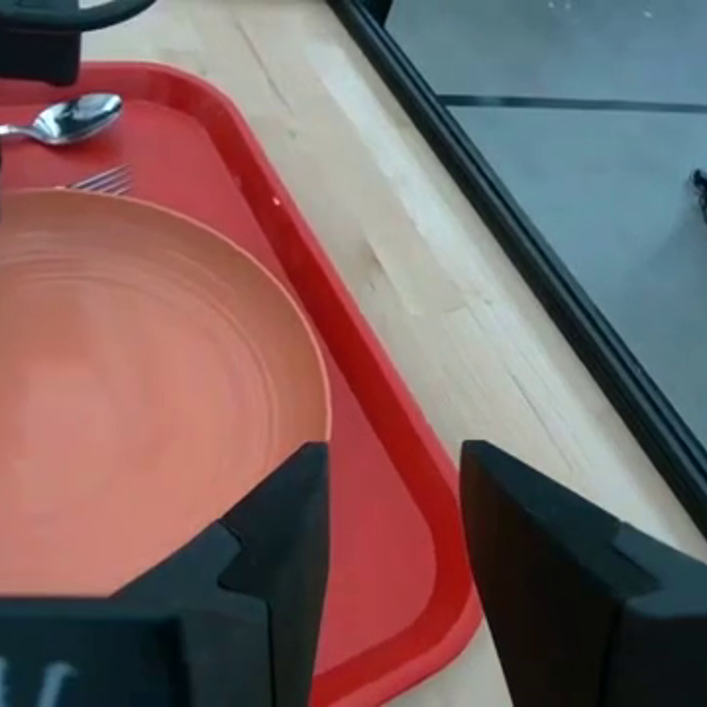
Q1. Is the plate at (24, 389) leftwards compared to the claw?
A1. yes

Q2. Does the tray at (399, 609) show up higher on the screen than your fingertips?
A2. no

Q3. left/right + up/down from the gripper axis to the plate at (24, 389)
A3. 15.9 centimetres to the left and 6.6 centimetres down

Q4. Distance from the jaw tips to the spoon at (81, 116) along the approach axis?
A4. 35.0 centimetres

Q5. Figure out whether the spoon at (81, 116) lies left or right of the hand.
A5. left

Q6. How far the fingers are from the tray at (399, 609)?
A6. 21.7 centimetres

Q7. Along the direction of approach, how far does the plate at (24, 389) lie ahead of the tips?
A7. 18.3 centimetres

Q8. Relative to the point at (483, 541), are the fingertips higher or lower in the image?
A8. higher

